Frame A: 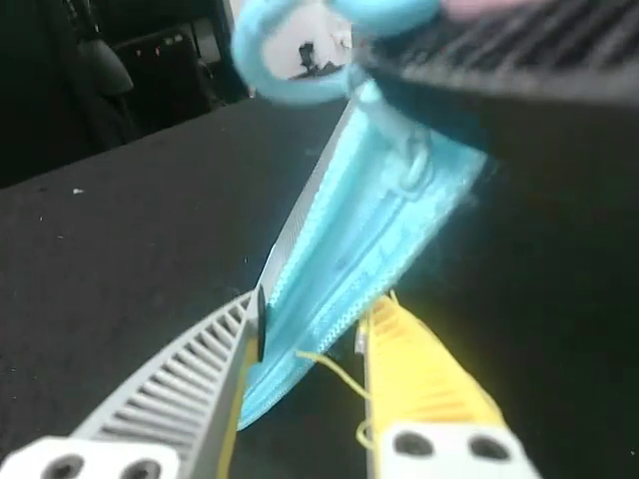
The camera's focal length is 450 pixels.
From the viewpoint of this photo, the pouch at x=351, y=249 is 0.129 meters away.
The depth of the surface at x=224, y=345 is 0.112 meters.
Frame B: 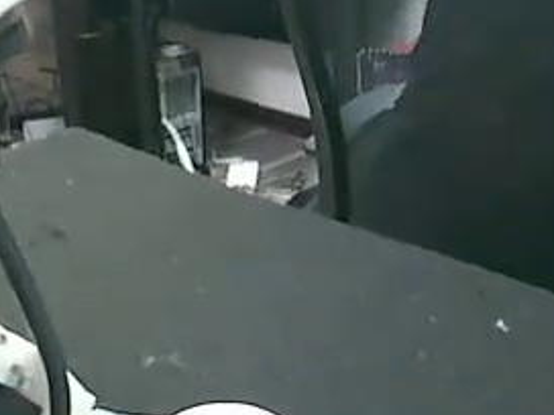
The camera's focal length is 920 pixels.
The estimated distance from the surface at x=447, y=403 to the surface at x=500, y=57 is 0.358 meters.
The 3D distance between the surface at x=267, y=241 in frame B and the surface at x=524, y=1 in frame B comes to 0.264 meters.
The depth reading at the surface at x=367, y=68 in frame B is 0.804 meters.
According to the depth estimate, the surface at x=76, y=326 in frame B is 0.482 meters from the camera.
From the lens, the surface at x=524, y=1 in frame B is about 0.662 meters away.
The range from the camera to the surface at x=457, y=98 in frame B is 0.735 meters.
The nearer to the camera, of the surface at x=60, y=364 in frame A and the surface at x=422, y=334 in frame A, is the surface at x=422, y=334 in frame A.
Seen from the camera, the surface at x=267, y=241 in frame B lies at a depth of 0.556 meters.
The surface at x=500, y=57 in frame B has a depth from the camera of 0.695 meters.
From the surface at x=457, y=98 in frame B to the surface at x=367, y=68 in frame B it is 0.100 meters.
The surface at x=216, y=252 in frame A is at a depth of 0.356 meters.
